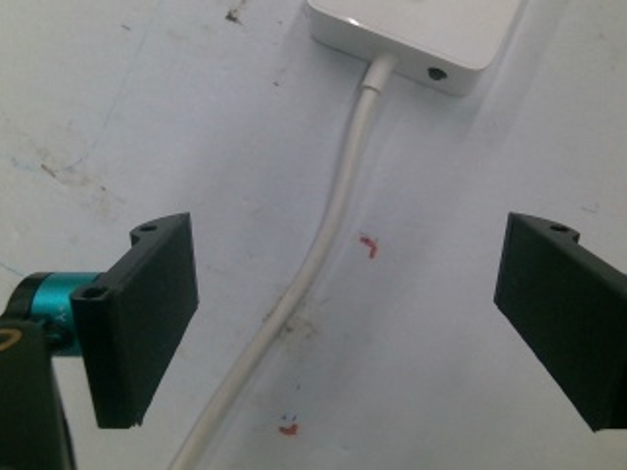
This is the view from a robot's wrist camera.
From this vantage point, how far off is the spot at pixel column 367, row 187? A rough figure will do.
205 millimeters

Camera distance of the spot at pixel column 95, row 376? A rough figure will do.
74 millimeters

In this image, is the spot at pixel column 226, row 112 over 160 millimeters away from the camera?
Yes

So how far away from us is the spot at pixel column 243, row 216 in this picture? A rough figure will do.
211 millimeters

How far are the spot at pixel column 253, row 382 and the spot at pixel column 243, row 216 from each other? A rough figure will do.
81 millimeters

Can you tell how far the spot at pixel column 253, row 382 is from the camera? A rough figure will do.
206 millimeters

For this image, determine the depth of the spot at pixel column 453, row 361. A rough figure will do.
198 millimeters

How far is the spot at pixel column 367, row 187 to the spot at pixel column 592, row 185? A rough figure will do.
103 millimeters

